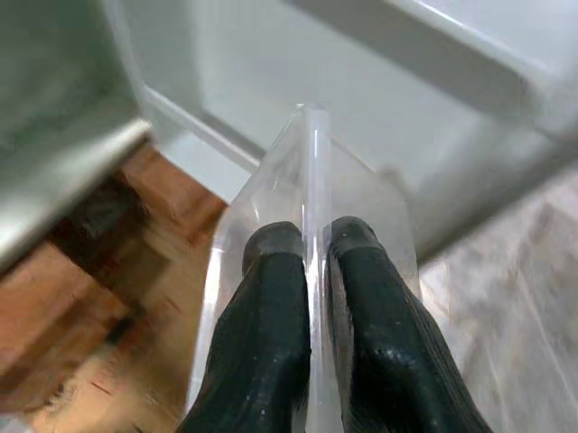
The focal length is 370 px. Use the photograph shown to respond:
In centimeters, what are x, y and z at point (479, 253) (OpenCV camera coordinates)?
(46.1, 10.4, 86.2)

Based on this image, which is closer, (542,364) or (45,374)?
(45,374)

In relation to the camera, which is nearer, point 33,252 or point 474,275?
point 33,252

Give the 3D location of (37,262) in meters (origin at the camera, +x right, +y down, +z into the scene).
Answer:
(-0.351, 0.074, 0.511)

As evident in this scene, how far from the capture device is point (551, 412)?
2.415ft

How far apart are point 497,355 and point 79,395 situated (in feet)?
2.674

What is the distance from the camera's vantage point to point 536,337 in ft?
2.637

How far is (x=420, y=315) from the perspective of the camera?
0.212 ft

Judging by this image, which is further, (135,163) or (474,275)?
(474,275)

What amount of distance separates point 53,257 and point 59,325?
0.312 ft

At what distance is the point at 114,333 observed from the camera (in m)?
0.655

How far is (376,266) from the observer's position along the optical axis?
0.072m

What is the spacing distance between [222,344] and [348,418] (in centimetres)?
2.8

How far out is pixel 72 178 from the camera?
0.525 m

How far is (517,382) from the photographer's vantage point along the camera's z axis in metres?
0.753

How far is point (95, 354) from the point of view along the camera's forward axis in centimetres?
63.2

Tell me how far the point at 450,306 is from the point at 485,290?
0.103 meters
